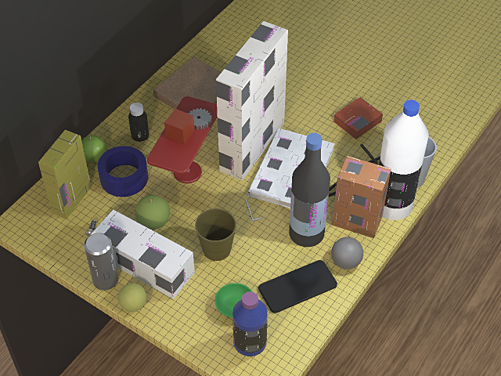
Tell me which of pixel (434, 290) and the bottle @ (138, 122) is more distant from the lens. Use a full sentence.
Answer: Ranking pixel (434, 290) and the bottle @ (138, 122) by depth, the farther comes out as pixel (434, 290).
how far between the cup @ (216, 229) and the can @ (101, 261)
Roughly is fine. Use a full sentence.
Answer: Measured in 3D, the distance from the cup @ (216, 229) to the can @ (101, 261) is 0.3m.
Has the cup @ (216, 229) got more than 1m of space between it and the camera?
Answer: yes
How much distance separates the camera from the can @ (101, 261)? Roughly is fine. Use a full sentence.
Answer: The photo places the can @ (101, 261) at a depth of 1.8m.
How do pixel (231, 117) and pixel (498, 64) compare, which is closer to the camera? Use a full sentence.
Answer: When pixel (231, 117) and pixel (498, 64) are compared by distance to the camera, the closer is pixel (231, 117).
